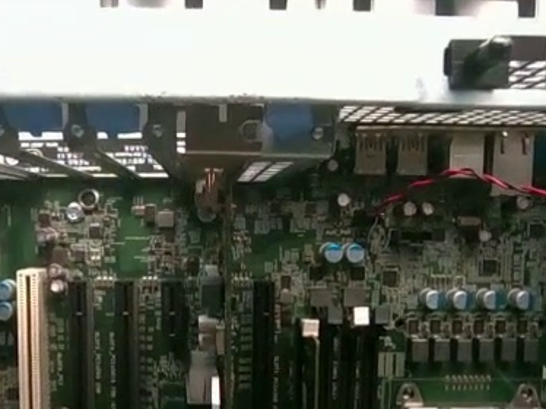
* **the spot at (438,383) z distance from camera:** 10 inches
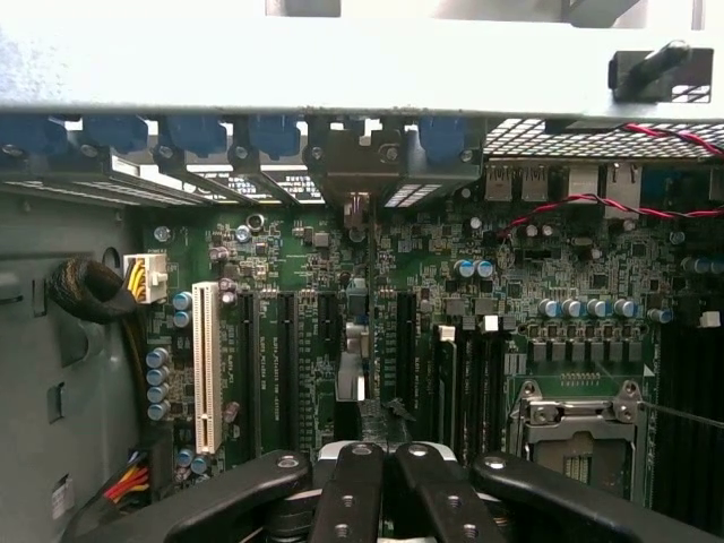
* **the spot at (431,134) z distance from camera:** 4 inches
